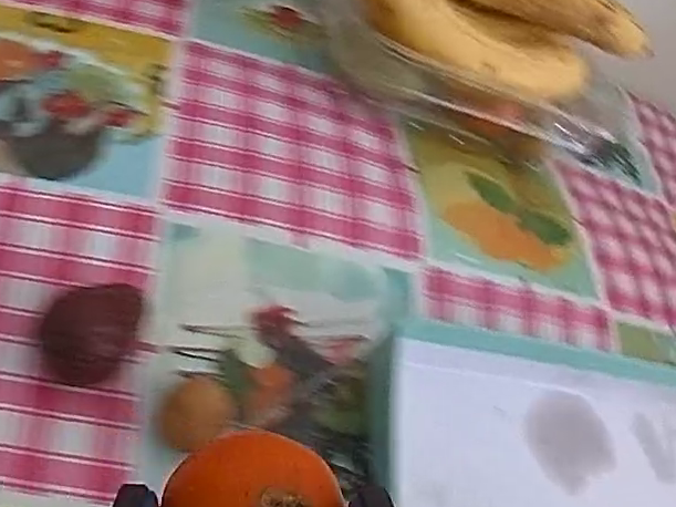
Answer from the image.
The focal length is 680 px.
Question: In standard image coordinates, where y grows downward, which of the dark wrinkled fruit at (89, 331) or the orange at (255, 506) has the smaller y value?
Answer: the dark wrinkled fruit

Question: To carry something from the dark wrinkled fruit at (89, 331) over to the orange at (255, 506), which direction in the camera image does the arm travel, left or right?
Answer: right

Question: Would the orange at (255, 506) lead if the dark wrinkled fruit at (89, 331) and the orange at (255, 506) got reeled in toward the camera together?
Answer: yes

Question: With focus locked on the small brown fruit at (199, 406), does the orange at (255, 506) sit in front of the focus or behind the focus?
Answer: in front of the focus

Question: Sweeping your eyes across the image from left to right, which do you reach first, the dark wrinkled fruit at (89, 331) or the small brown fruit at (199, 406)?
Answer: the dark wrinkled fruit

